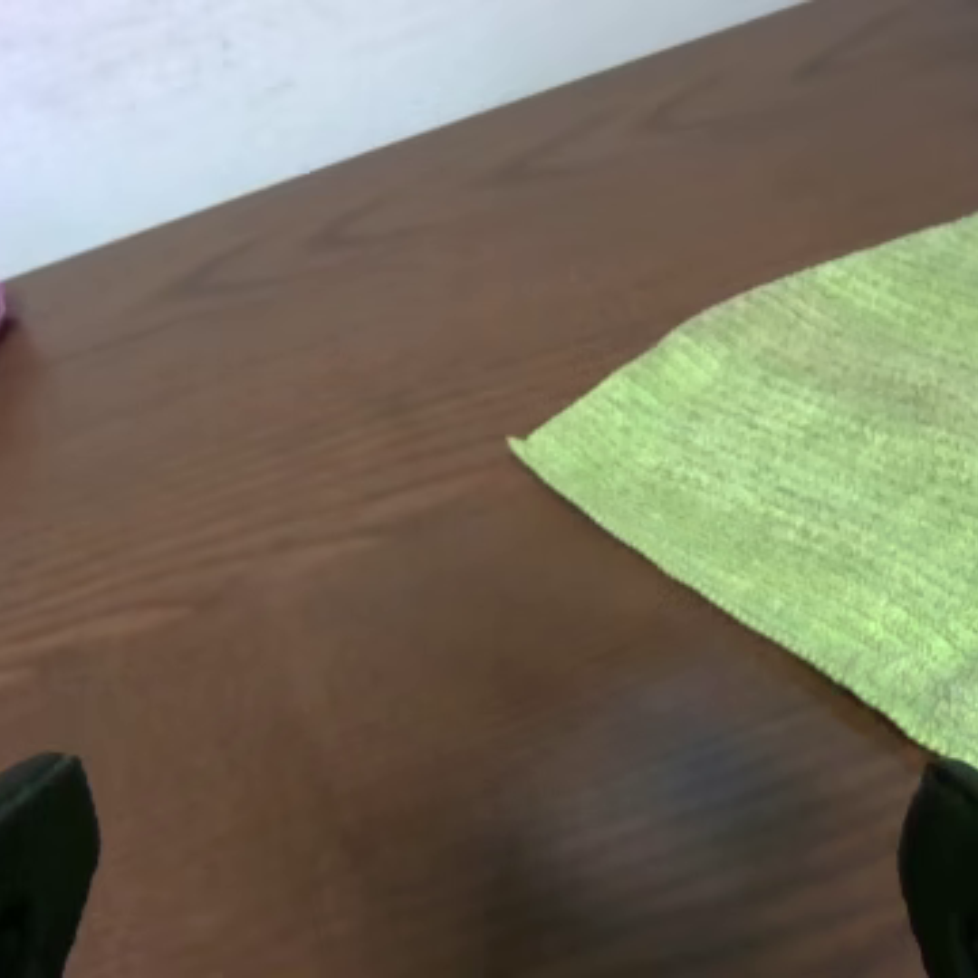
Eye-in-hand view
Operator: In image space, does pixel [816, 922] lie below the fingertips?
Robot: yes
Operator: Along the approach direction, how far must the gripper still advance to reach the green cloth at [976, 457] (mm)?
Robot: ~194 mm
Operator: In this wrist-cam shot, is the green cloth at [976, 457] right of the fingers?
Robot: yes
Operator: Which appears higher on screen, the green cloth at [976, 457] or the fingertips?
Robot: the green cloth at [976, 457]
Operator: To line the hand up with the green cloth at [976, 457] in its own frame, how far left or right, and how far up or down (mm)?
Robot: 160 mm right, 45 mm down
